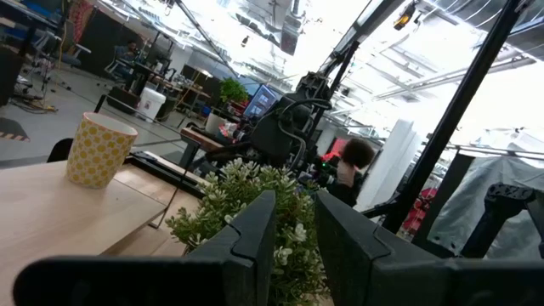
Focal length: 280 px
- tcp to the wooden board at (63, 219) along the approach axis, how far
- 19.9 centimetres
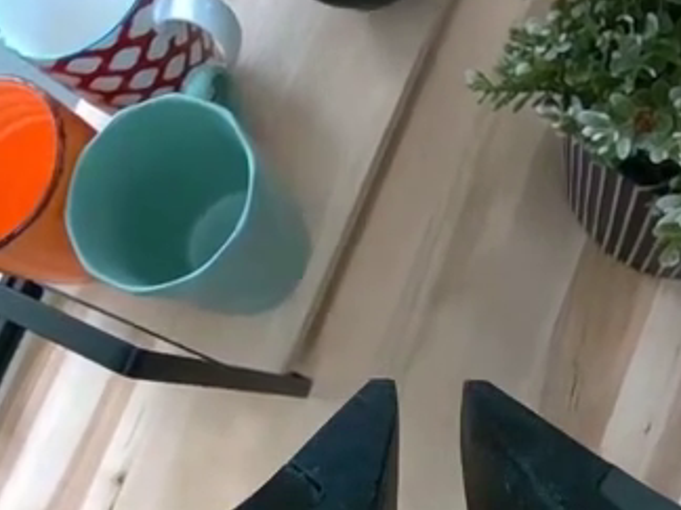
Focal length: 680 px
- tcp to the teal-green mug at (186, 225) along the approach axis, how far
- 25.9 centimetres
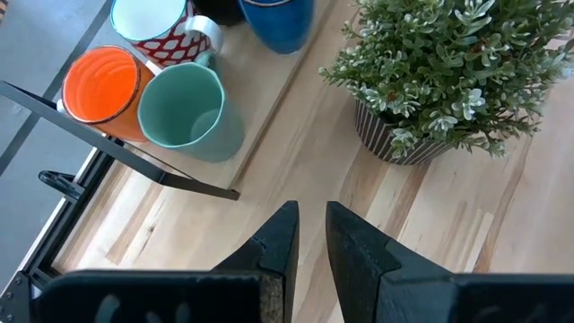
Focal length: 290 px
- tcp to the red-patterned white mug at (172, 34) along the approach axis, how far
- 22.4 centimetres
